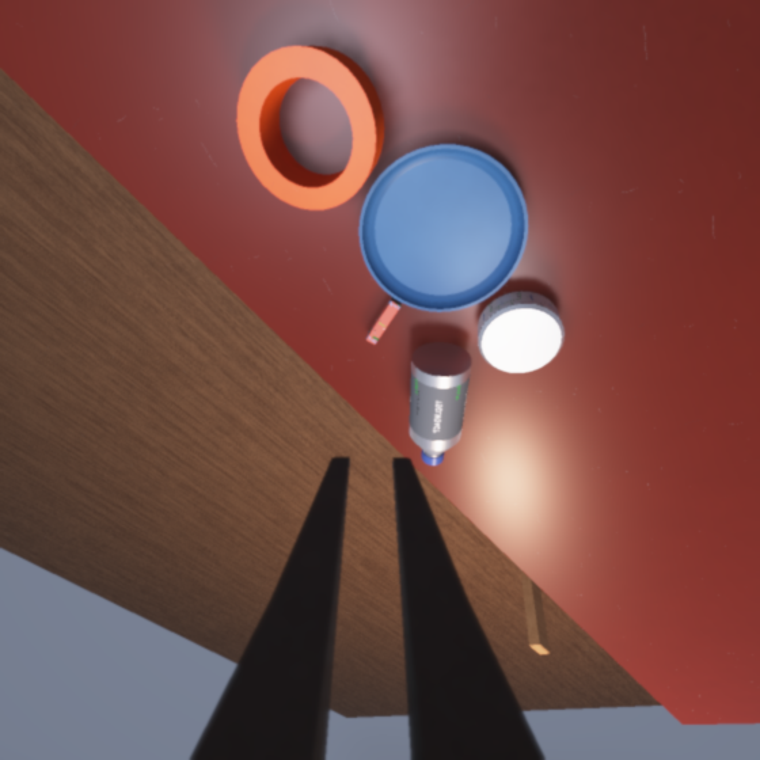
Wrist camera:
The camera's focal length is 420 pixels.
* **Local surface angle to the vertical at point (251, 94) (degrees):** 90
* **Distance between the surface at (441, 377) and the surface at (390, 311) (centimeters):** 9.2
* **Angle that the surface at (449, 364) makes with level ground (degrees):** 90
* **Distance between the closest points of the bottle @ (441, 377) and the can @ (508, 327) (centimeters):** 1.2
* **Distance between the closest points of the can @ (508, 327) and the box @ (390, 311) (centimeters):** 8.6
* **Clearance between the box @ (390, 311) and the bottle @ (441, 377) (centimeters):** 4.1
